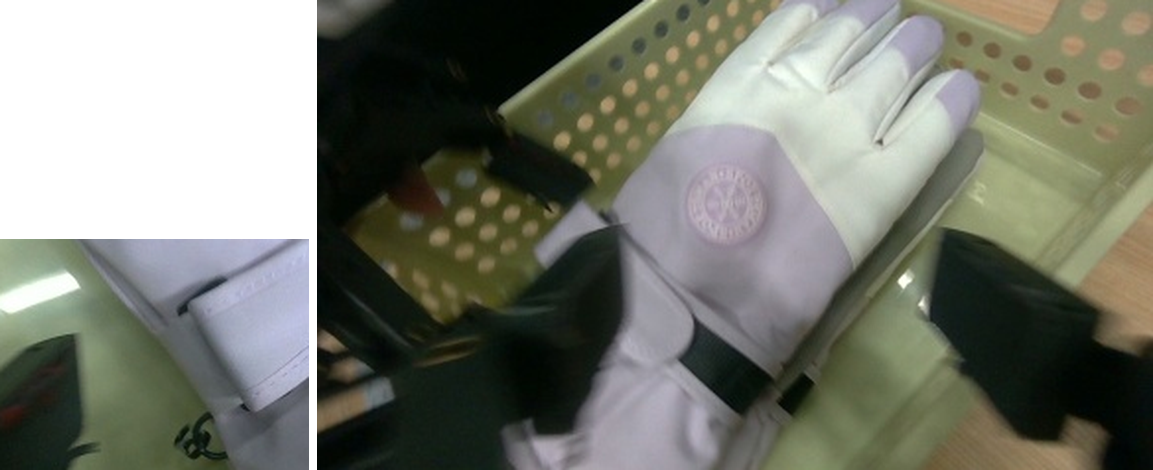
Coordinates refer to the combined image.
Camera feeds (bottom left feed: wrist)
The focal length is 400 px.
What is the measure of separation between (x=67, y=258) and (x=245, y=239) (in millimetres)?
83

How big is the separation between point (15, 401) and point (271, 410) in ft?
0.190

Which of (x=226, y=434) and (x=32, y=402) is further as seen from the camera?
(x=226, y=434)

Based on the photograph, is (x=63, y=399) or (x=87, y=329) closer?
(x=63, y=399)

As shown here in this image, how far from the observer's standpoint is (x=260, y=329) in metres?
0.082

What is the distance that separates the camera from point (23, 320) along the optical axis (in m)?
0.150

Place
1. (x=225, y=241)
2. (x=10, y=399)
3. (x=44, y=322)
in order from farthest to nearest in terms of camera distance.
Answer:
(x=44, y=322)
(x=225, y=241)
(x=10, y=399)

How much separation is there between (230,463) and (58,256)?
0.330 ft

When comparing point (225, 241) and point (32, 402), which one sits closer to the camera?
point (32, 402)

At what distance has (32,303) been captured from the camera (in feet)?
0.496

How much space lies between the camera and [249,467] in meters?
0.098

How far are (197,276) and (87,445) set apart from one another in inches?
3.18

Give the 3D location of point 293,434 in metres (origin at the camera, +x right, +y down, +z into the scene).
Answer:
(0.035, 0.020, 0.096)

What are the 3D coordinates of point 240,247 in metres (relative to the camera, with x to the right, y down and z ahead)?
(0.020, -0.025, 0.091)

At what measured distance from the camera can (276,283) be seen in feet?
0.279

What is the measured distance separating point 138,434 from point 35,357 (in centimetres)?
7.3

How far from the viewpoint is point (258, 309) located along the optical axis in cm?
8.3

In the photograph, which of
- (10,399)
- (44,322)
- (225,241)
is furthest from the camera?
(44,322)

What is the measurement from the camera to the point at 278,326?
83 millimetres

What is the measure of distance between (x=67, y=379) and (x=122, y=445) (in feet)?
0.229

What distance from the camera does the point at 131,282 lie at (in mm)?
97

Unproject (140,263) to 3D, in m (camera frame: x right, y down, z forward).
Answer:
(-0.003, -0.021, 0.094)

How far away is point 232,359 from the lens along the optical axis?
0.081 meters
